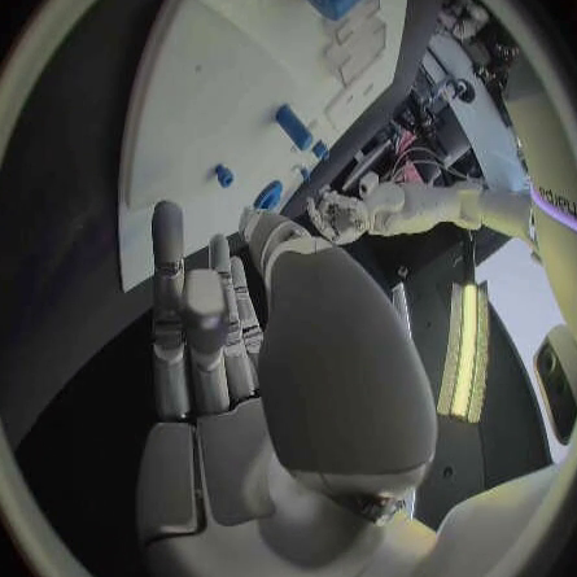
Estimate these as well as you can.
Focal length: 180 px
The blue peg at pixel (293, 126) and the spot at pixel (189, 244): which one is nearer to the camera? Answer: The blue peg at pixel (293, 126)
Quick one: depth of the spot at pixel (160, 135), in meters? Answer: 0.074 m
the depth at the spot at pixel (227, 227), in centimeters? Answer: 28.5 cm
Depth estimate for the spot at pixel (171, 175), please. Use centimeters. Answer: 10.5 cm
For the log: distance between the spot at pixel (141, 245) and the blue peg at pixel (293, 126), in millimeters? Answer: 173 mm
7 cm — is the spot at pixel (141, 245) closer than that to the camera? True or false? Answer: False
